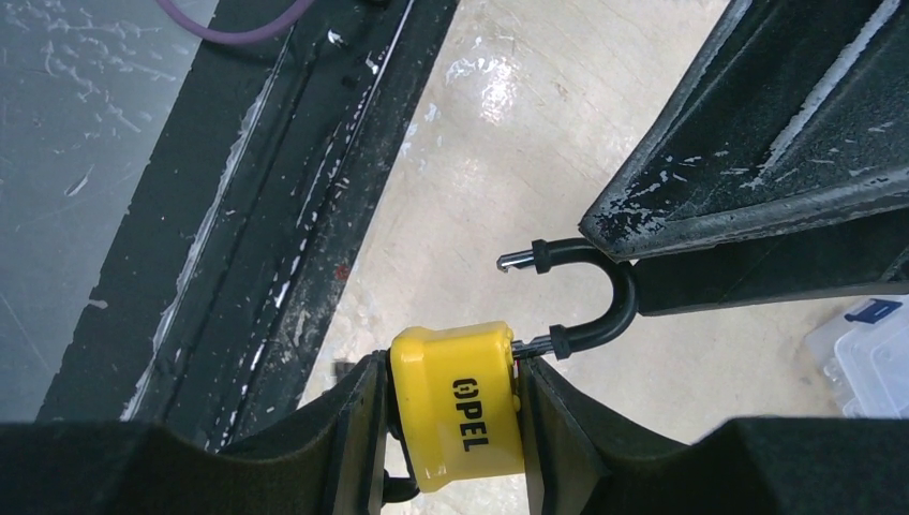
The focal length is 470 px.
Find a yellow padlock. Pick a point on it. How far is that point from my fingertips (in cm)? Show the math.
Where the fingertips would meet: pixel (455, 377), depth ≈ 14.6 cm
Yellow padlock: pixel (452, 364), depth ≈ 13.3 cm
Ahead = object depth − fingertip depth = 13.3 − 14.6 = -1.3 cm
Right of the fingertips ≈ 0.0 cm
Down from the fingertips ≈ -0.7 cm
Total distance = √(ahead² + right² + down²) = √((-1.3)² + 0.0² + (-0.7)²) = 1.5 cm
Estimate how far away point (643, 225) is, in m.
0.100
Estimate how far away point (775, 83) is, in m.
0.093
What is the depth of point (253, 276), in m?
0.313
